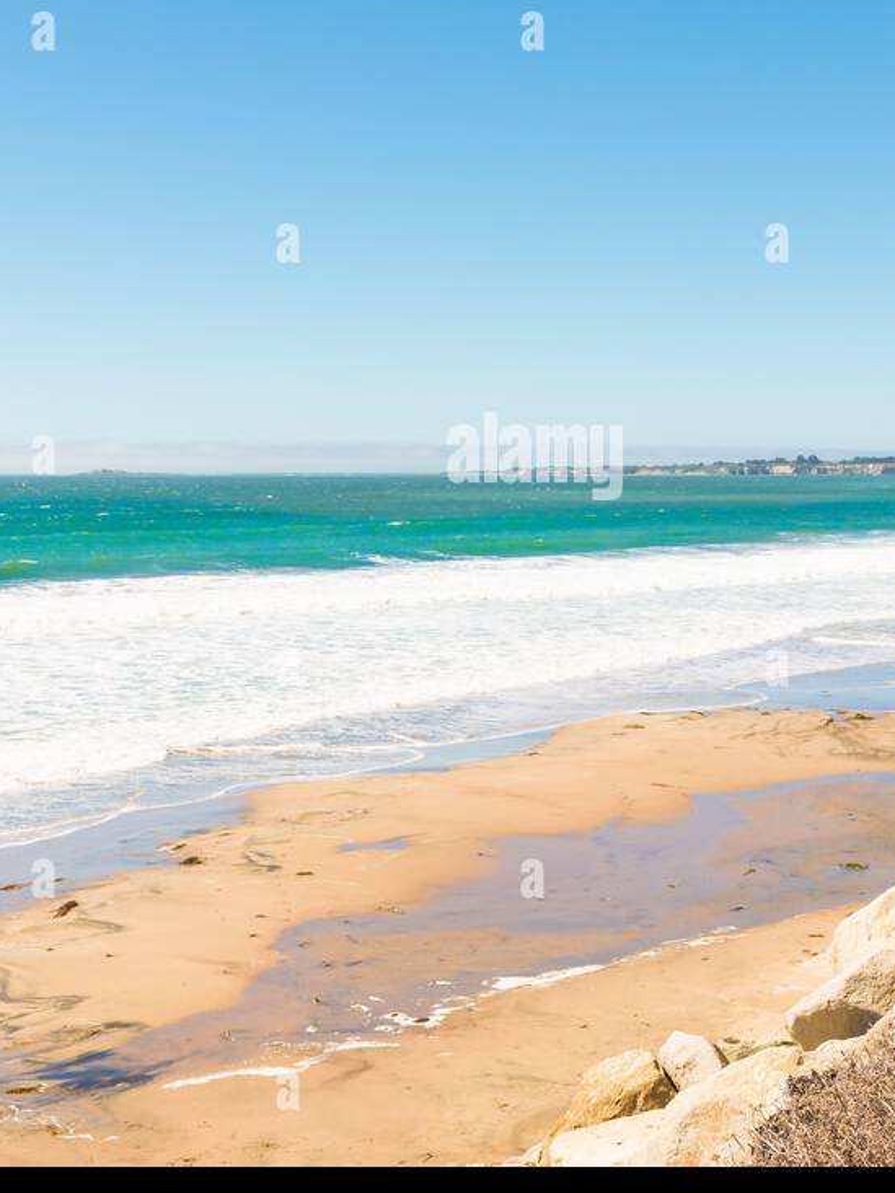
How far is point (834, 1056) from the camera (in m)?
5.168
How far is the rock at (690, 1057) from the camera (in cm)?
575.8
